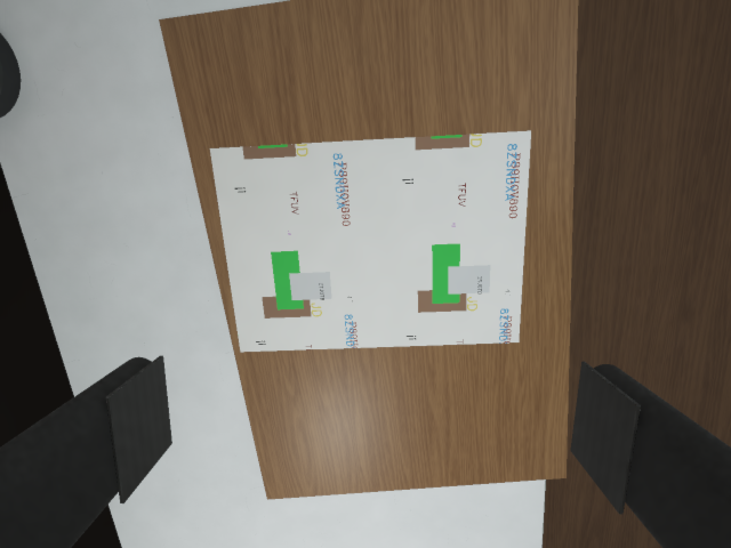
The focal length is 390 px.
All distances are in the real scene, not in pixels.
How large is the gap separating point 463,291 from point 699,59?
53.29 inches

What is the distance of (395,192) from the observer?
1.225 feet

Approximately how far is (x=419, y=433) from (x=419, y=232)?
231 millimetres

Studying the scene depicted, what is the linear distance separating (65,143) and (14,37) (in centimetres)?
9.4

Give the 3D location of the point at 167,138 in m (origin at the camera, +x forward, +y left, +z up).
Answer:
(0.367, 0.186, 0.127)

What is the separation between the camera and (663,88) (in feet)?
3.910

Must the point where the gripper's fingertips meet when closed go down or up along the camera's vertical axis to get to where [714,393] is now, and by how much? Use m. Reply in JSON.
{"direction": "down", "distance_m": 0.415}

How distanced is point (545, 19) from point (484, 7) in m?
0.053

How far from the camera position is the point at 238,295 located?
40.6 centimetres

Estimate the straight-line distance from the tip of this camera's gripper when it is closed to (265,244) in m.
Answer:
0.318

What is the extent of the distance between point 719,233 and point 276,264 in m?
1.565

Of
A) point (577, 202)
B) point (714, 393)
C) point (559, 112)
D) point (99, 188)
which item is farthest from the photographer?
point (714, 393)

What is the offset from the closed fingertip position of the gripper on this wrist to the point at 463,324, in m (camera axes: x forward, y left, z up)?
(0.313, -0.101, -0.022)

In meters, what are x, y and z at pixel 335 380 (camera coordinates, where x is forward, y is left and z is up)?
(0.430, 0.033, -0.117)

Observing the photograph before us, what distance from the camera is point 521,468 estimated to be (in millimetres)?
454

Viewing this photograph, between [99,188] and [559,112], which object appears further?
[99,188]

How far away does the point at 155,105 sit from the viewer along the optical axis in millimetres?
359

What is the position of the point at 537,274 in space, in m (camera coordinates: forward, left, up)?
(0.391, -0.172, -0.001)

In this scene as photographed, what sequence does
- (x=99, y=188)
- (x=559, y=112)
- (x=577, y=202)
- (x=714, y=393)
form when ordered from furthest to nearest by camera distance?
1. (x=714, y=393)
2. (x=577, y=202)
3. (x=99, y=188)
4. (x=559, y=112)

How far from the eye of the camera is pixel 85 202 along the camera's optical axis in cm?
38.5

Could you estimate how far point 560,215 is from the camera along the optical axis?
37.5cm

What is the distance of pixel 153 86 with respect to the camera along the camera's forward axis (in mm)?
355

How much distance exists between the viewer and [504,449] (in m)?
0.448

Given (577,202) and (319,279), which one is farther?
(577,202)

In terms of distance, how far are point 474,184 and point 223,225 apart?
0.247m

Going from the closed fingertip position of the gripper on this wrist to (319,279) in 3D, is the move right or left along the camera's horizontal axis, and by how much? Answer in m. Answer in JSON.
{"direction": "left", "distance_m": 0.048}

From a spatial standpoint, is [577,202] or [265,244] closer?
[265,244]
